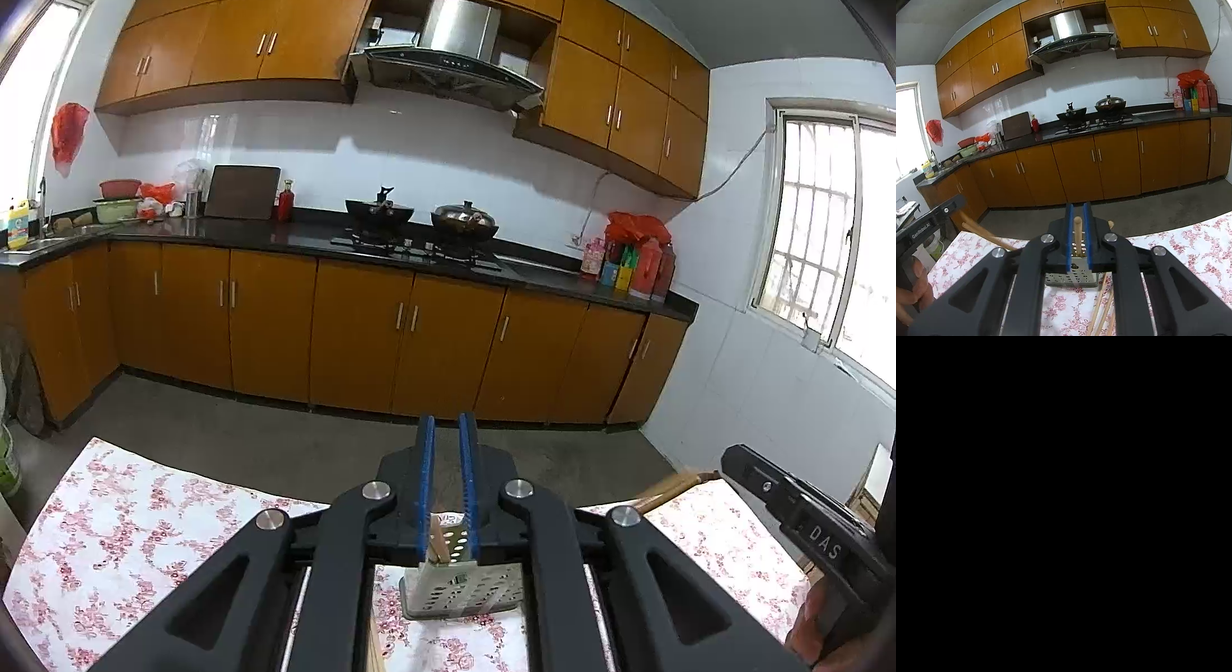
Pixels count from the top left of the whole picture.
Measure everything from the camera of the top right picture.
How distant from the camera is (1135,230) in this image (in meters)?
1.120

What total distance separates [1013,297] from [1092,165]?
140.3 centimetres

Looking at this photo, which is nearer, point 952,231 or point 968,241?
point 968,241

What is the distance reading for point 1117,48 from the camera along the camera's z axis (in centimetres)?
124.7

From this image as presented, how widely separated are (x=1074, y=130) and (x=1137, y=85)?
3.136 ft

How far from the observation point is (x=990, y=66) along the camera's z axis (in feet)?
4.573

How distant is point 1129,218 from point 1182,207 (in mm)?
529

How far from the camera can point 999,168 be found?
1637 mm

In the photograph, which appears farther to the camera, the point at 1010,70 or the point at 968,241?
the point at 1010,70

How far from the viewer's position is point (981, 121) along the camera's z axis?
2.118 metres

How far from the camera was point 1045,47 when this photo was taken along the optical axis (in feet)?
3.815

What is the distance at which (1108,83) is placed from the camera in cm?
157.9

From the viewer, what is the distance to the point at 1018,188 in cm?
169.7

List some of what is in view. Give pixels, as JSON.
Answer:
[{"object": "upright wooden chopstick", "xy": [1078, 238]}]

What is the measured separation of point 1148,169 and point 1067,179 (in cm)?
77.4

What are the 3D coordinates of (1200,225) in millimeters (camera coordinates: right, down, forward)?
(401, 173, 317)

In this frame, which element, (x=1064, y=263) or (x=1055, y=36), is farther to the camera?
(x=1055, y=36)

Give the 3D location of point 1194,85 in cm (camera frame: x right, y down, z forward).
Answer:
(139.2, -92.1, 110.8)
